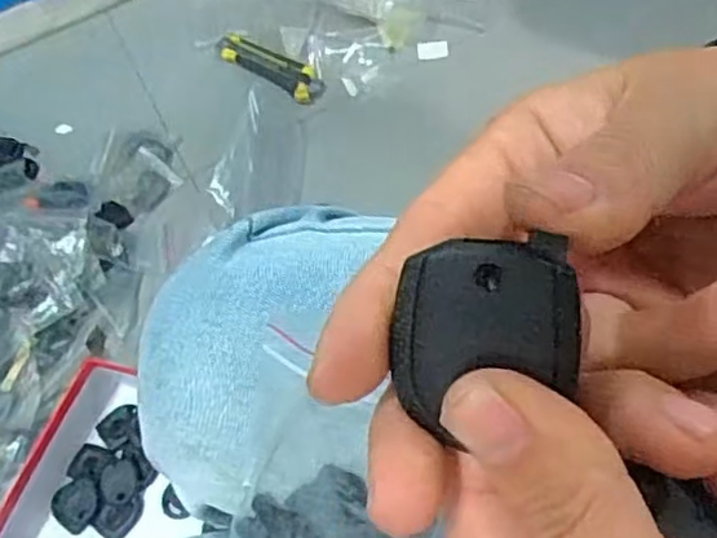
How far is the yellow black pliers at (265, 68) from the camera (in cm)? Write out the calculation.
Edges: (223, 37), (323, 94)
True span across the line of sight ≈ 12.6 cm
Span in pixels = √((323 - 223)² + (94 - 37)²) = 115 px
Focal length ≈ 790 px
Distance = focal length × true span / span in pixels = 790 × 12.6 / 115 = 86.6 cm
